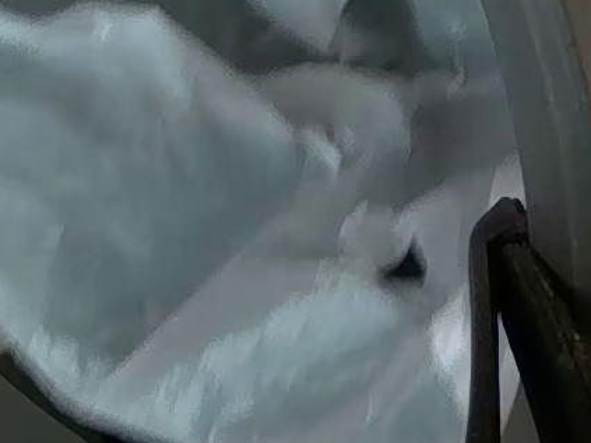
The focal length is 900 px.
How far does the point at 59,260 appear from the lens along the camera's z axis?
249 millimetres

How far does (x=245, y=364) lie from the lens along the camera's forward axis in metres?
0.22

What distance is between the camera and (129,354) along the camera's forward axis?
0.790 ft

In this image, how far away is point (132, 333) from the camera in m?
0.24

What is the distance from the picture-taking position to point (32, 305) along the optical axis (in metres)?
0.25

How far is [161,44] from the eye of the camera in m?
0.25

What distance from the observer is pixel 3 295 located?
249 mm

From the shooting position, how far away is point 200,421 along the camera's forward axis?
22.0cm

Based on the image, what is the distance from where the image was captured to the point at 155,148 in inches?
9.88
